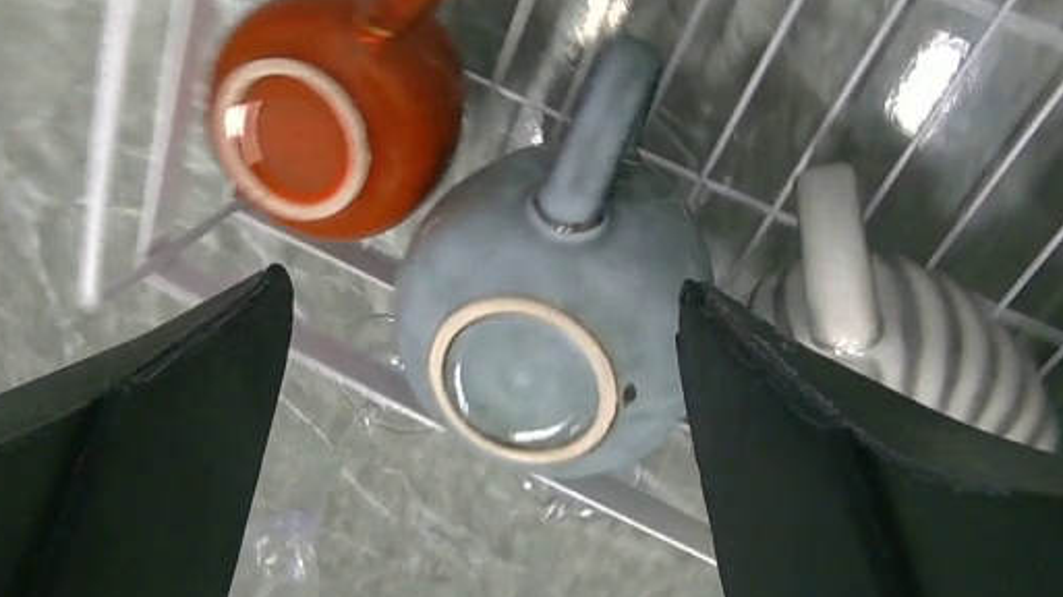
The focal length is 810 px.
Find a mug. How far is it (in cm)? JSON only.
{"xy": [336, 88], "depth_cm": 23.2}
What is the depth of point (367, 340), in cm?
40.4
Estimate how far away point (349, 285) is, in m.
0.393
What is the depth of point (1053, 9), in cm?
26.5
